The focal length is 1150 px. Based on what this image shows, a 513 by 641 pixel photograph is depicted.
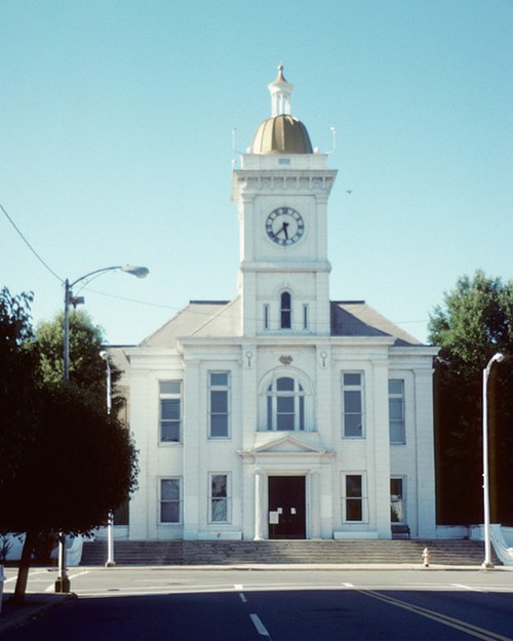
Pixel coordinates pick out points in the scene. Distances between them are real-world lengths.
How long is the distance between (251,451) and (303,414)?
3.11 meters

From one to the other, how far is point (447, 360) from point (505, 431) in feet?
17.9

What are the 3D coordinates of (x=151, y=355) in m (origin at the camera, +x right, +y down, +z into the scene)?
(-5.07, 1.68, 55.59)

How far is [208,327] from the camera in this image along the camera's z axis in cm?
5512

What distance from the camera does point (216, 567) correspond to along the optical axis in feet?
152

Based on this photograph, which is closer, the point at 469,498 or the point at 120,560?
the point at 120,560

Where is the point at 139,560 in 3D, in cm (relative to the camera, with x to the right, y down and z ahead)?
(-501, 1023, 4912)

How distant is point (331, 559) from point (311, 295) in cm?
1248

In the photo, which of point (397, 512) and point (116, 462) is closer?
point (116, 462)

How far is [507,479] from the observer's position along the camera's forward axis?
58.3 m

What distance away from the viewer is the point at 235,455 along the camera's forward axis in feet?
176

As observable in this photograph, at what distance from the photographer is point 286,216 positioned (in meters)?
55.5

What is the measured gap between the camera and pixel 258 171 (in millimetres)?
55062

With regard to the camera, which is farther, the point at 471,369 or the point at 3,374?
the point at 471,369

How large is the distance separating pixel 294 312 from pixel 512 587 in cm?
2423

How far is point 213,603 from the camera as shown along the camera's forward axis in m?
25.9

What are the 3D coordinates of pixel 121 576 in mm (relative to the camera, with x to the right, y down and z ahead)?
(-4624, 8791, 39500)

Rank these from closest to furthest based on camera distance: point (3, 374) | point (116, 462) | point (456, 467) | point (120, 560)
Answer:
1. point (3, 374)
2. point (116, 462)
3. point (120, 560)
4. point (456, 467)

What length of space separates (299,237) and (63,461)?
31.0 meters

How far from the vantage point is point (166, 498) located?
5506cm

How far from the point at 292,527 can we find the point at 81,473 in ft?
93.6

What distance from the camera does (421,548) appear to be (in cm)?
5072

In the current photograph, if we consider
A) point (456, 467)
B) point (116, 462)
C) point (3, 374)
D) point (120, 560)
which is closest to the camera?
point (3, 374)
